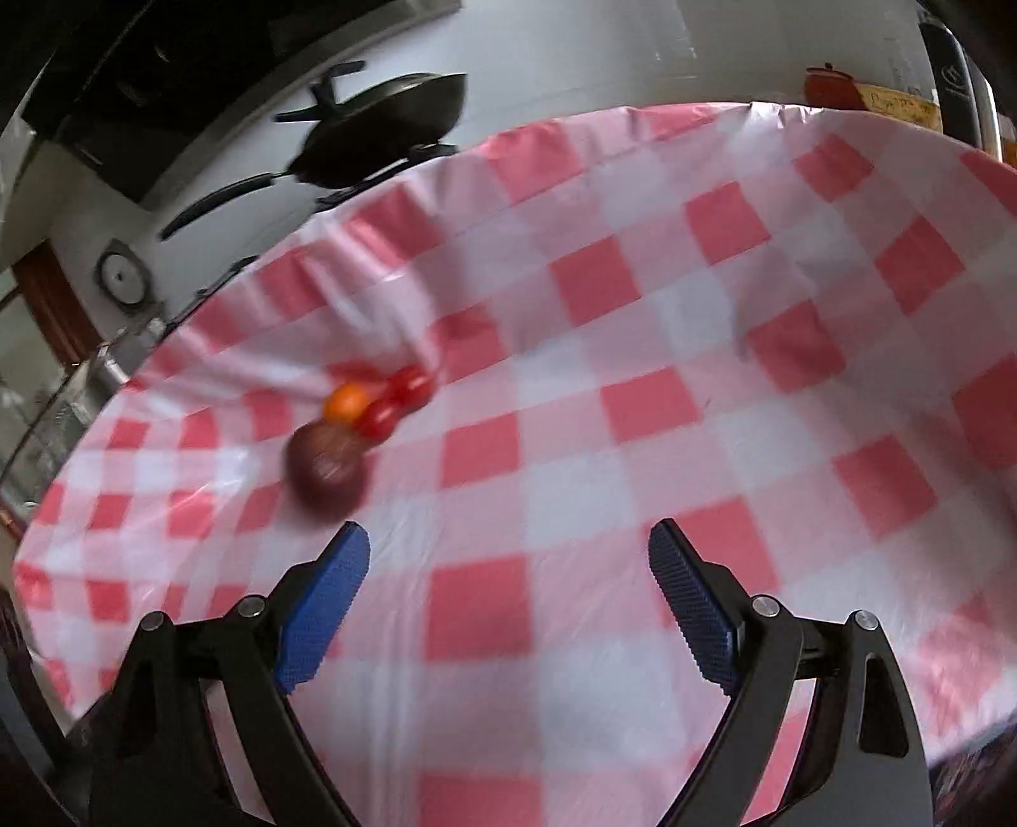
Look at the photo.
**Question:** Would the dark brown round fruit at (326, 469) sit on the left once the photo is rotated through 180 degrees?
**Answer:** No

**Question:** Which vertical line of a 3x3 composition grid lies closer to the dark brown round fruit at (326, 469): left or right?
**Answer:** Left

